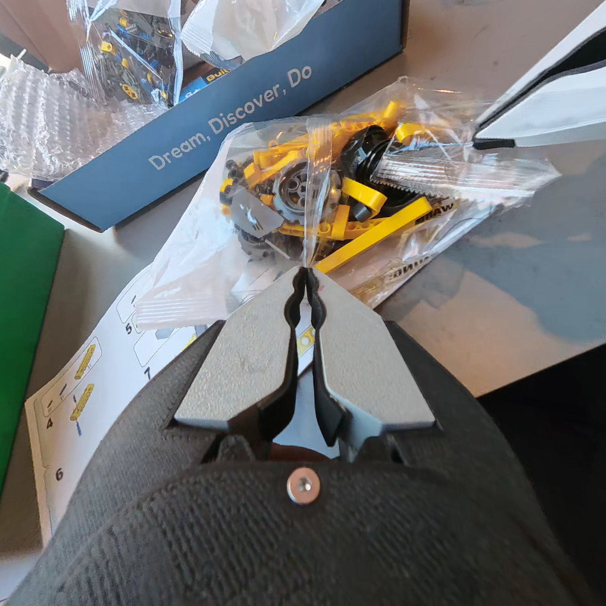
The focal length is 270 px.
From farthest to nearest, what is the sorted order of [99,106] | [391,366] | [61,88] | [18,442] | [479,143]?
[99,106]
[61,88]
[18,442]
[479,143]
[391,366]

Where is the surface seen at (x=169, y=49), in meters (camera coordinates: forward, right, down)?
(0.269, -0.134, -0.256)

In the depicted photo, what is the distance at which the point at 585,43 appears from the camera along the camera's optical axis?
0.271ft

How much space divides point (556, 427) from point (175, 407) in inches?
11.24

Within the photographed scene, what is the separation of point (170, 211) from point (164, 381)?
21.8cm

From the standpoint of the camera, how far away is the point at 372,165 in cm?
14.5

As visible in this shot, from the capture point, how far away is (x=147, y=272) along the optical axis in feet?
0.628

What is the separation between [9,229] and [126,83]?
0.196 meters

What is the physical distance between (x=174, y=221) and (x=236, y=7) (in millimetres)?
152

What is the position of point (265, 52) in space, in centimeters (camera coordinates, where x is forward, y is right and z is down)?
(17.3, -2.4, -16.4)

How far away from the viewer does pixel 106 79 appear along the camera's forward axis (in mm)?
293

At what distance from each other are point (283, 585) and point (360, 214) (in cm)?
14.1

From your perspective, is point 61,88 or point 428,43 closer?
point 428,43

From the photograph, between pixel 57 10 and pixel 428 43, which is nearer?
pixel 428 43

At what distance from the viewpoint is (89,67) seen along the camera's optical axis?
291mm

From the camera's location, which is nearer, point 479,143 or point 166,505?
point 166,505

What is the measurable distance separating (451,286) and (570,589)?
13.1cm

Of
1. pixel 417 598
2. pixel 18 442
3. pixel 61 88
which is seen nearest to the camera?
pixel 417 598

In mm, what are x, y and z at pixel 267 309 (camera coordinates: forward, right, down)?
(101, -13, 2)

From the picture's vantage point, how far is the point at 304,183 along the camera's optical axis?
0.141 metres

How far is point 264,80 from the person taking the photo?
0.667ft

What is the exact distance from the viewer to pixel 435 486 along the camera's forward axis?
0.050m

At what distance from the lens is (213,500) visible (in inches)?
1.94
